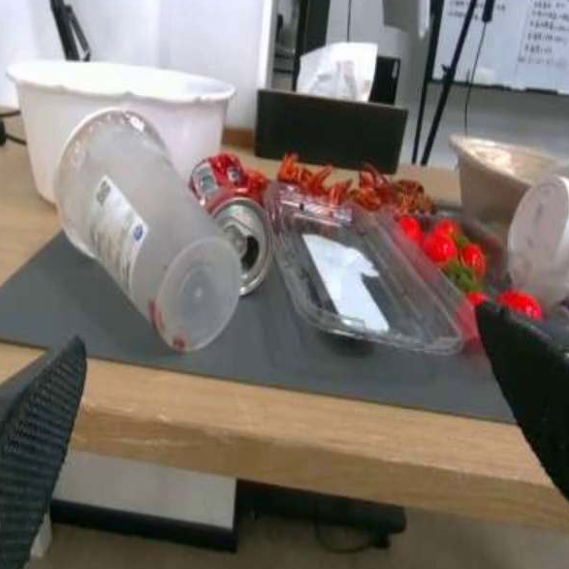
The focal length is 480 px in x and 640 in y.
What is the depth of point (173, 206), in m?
0.263
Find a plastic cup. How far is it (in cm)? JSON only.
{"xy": [130, 212], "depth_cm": 26.4}
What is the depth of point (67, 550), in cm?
105.5
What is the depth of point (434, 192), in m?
0.668
